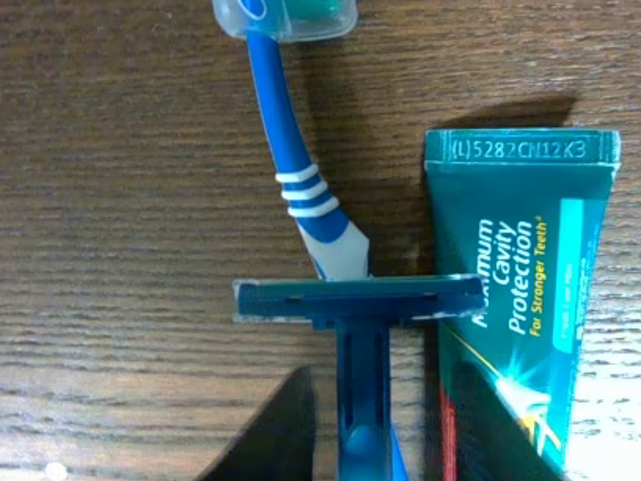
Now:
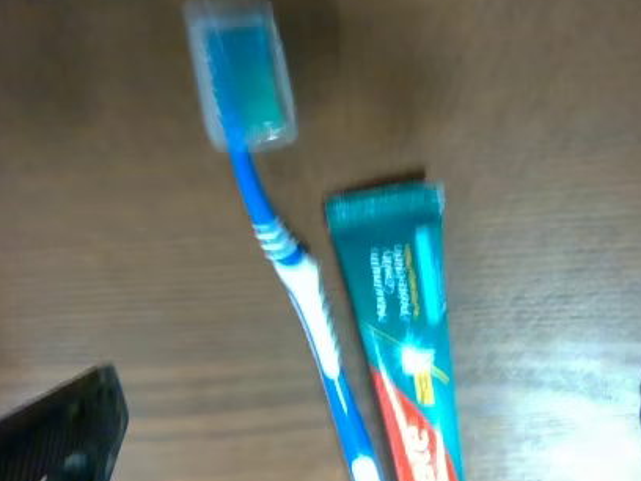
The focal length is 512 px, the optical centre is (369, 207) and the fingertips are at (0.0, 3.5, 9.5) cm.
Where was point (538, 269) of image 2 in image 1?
out of view
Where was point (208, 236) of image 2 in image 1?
[212, 184]
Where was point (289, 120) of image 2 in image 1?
out of view
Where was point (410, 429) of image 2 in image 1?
out of view
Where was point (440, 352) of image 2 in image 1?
[557, 403]
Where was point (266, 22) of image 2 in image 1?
out of view
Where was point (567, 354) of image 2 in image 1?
out of view
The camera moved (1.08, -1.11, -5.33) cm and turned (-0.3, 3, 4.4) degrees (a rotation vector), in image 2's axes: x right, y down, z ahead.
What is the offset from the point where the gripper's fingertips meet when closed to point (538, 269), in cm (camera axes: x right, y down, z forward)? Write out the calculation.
In image 1: out of view, so can't triangulate
Estimated depth ≈ 15.6 cm
Right of the camera = (x - centre x) * depth / focal length = (538 - 369) * 15.6 / 512 = 5.1 cm
Down from the camera = (y - centre y) * depth / focal length = (269 - 207) * 15.6 / 512 = 1.9 cm
Offset = (right, down, depth) - fingertips = (5.1, 1.9, 15.6) - (0.0, 3.5, 9.5) = (5.1, -1.6, 6.1) cm
Between the fingers? no
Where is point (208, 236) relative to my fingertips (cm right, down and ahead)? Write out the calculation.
In image 1: (212, 184)
Lens distortion: small
Without the rotation = (212, 184) rotated by (0.3, -3, -4.4) degrees = (181, 194)
Disparity in y = 194 - 236 = -42 px
Pixels from centre = 194 - 207 = -13 px
Depth = (focal length * move down - pixels from centre * move ahead) / disparity = (512 * (-1.11) - (-13) * (-5.33)) / (-42) = (-568.32 - 69.29) / (-42) = -637.61 / (-42) = 15.2 cm
Right of the camera = (x - centre x) * depth / focal length = (208 - 369) * 15.2 / 512 = -4.8 cm
Down from the camera = (y - centre y) * depth / focal length = (236 - 207) * 15.2 / 512 = 0.9 cm
Offset = (right, down, depth) - fingertips = (-4.8, 0.9, 15.2) - (0.0, 3.5, 9.5) = (-4.8, -2.6, 5.7) cm
Between the fingers? no
